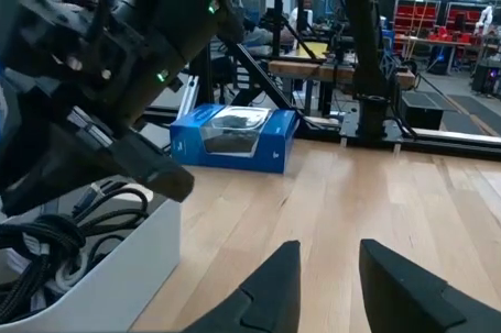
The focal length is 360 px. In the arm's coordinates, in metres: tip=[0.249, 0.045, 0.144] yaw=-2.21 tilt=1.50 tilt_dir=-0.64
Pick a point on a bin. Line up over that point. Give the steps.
Bin: pixel (95, 279)
Spot straight below the gripper: below the image
Gap right in the image: about -0.133 m
Gap up in the image: about 0.087 m
Image right, in the arm's axes = (cos(yaw), sin(yaw)) = (cos(-2.21), sin(-2.21)) = (-0.597, -0.803)
Image up, in the arm's axes = (-sin(yaw), cos(yaw)) = (0.803, -0.597)
Move = gap right * image right + gap up * image up = -0.133 * (-0.597, -0.803) + 0.087 * (0.803, -0.597) = (0.149, 0.055) m
New position = tip + move = (0.249, 0.045) + (0.149, 0.055) = (0.398, 0.100) m
Distance to move = sqrt(0.149^2 + 0.055^2) = 0.159 m
Lined up to begin with (within 0.02 m)? 0.159 >= 0.02, so no
